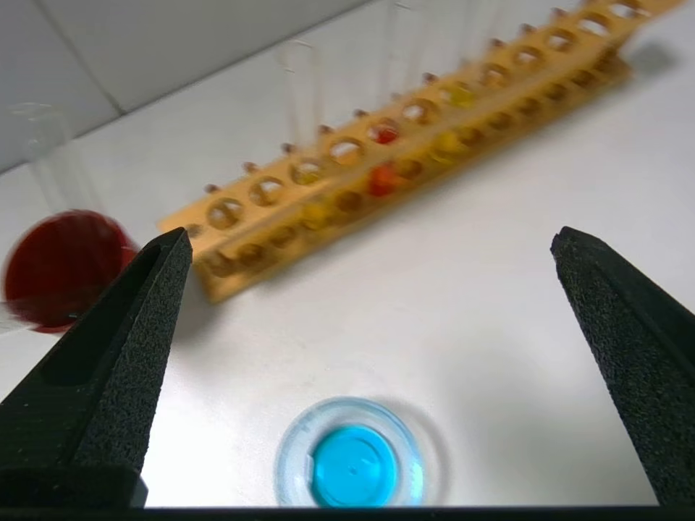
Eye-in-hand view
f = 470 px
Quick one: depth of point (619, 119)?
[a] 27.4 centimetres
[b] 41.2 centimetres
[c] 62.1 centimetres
b

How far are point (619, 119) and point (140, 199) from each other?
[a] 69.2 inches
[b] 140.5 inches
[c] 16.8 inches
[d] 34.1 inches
c

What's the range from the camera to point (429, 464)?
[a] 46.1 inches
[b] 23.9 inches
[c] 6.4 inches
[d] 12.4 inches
d

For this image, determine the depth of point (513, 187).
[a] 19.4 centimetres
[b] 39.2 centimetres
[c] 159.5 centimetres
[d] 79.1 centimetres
b

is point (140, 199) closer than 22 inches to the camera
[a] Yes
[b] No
a

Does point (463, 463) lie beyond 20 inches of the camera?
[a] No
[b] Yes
a

